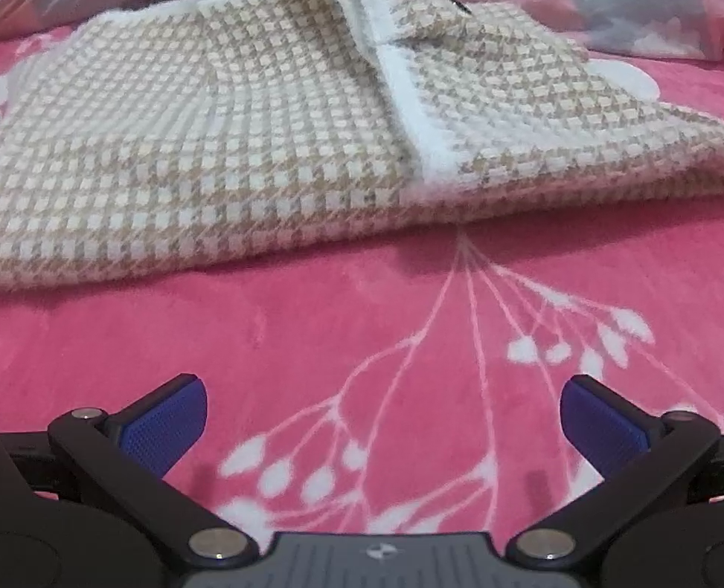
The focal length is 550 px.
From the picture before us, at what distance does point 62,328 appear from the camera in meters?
0.222

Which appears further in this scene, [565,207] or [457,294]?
[565,207]

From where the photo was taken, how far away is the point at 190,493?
16.8cm

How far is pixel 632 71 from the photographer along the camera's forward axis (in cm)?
44.4

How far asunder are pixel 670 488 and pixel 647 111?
28.7cm

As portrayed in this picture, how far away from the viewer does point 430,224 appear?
0.277 metres

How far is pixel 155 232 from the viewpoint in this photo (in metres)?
0.238

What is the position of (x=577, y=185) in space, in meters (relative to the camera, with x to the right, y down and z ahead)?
(0.098, -0.049, 0.234)

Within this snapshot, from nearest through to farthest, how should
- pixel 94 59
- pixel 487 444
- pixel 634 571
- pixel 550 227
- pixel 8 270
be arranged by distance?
pixel 634 571 < pixel 487 444 < pixel 8 270 < pixel 550 227 < pixel 94 59

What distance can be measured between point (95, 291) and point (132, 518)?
0.203m

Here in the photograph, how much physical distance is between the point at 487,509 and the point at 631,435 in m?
0.080

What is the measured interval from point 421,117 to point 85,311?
0.182 meters

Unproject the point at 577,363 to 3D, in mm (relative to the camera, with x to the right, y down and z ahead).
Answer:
(84, 28, 205)

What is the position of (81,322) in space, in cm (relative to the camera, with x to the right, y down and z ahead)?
(-12.6, 1.4, 22.5)

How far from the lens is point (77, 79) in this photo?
0.319m

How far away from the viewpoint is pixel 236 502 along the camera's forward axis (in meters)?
0.166

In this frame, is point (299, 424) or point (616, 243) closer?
point (299, 424)

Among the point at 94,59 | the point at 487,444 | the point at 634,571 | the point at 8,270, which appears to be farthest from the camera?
the point at 94,59

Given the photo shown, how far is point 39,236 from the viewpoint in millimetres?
228

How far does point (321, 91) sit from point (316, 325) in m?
0.153

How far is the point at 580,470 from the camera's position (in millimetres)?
169

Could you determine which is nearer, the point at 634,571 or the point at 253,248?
the point at 634,571

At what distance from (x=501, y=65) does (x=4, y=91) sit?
467mm
